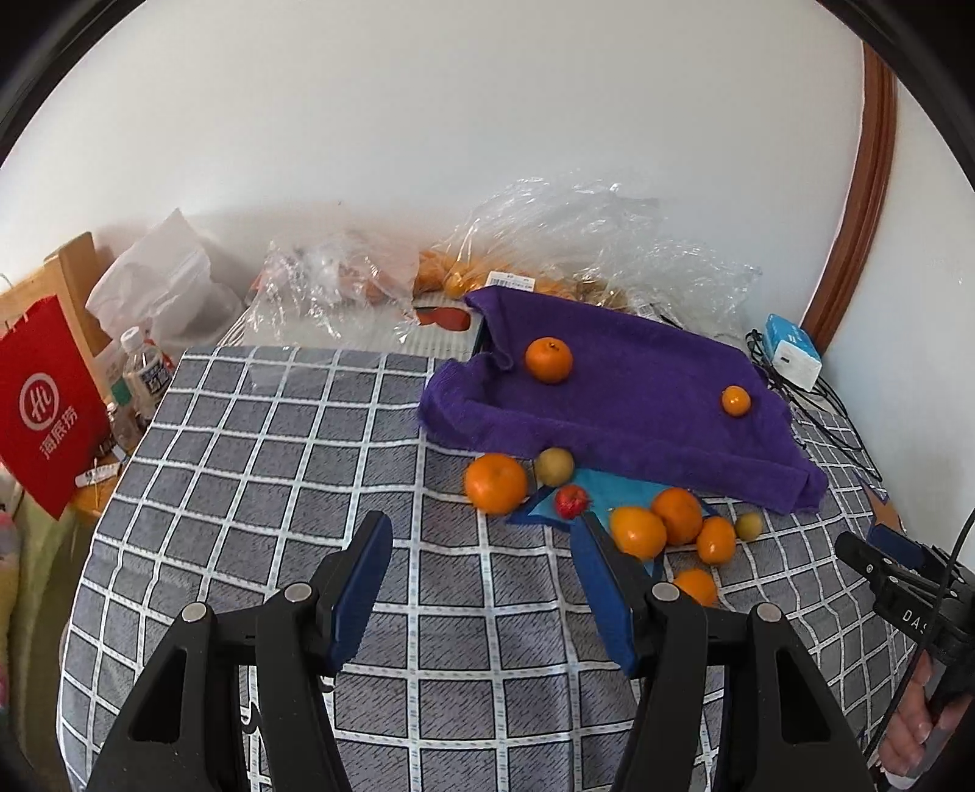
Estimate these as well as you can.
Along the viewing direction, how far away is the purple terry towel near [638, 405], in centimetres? Roughly 32.7 cm.
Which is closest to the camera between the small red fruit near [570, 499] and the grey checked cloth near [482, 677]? The grey checked cloth is closer.
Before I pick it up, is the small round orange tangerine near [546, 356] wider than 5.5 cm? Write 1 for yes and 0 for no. 0
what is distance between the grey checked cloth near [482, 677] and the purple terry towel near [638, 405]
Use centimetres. 26.6 cm
